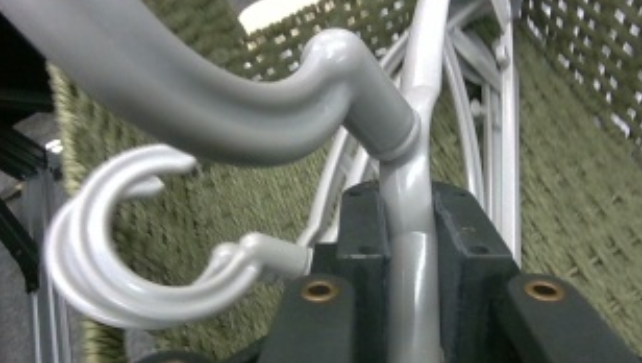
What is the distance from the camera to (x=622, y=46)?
0.693 feet

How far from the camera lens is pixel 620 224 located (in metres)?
0.220

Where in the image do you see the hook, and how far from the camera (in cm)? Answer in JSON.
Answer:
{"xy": [94, 245], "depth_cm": 15.3}

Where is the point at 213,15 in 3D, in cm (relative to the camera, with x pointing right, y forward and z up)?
(-5.7, 25.0, 8.9)

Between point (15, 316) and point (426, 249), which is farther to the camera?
point (15, 316)

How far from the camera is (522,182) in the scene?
0.245 m

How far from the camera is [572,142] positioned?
9.73 inches

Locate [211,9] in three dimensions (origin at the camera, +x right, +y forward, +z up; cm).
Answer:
(-5.7, 24.7, 9.1)

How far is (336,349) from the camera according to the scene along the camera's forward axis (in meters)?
0.060

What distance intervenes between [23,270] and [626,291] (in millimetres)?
1312

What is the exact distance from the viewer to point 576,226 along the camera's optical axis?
226 millimetres

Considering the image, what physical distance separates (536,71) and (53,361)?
1174mm

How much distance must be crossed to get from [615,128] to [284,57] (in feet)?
0.662

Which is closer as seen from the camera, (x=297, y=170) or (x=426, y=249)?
(x=426, y=249)

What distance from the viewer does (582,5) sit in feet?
0.747

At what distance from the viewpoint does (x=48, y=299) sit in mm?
1139

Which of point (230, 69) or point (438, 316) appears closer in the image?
point (438, 316)

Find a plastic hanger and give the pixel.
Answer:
(411,249)
